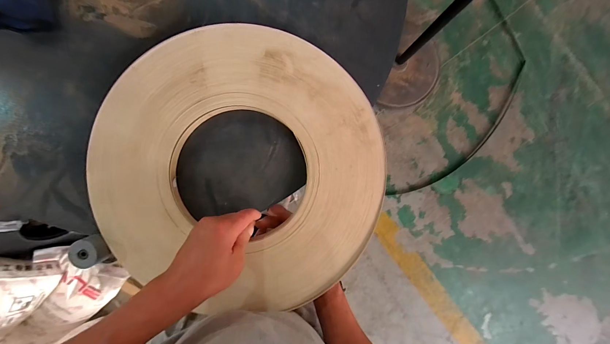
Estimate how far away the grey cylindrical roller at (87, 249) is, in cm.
35.5
